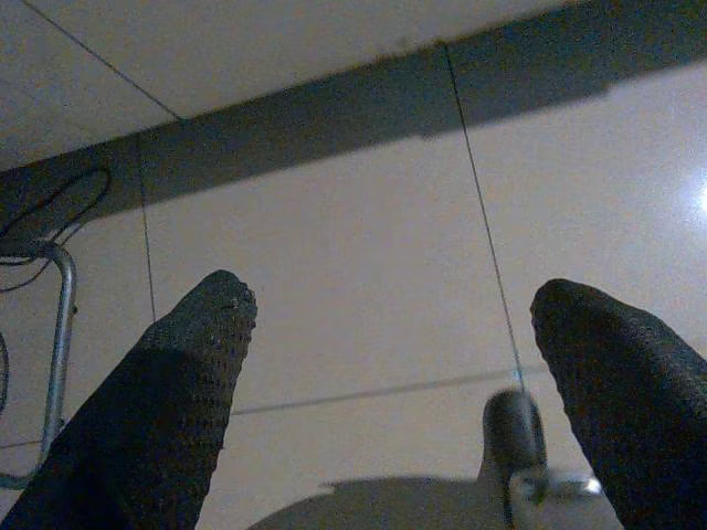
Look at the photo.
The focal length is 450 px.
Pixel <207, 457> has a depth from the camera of 7.8 centimeters.
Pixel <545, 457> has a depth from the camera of 58.6 centimeters.
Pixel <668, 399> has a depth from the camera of 6.2 centimeters.
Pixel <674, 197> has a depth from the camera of 58.8 centimeters.
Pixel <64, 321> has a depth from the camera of 76.1 centimeters.
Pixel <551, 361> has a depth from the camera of 9.7 centimeters.
